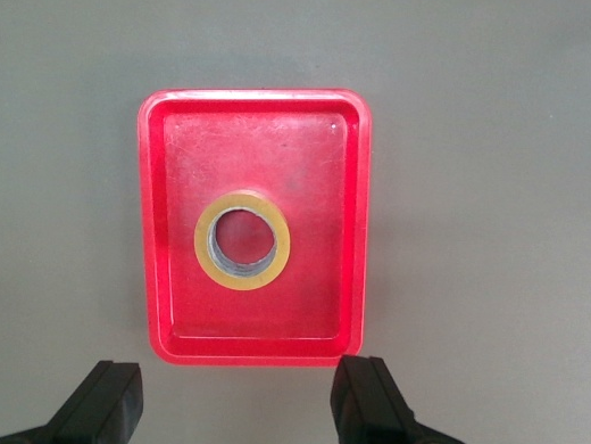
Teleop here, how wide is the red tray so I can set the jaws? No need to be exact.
roughly 26 cm
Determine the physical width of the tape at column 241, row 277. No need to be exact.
roughly 11 cm
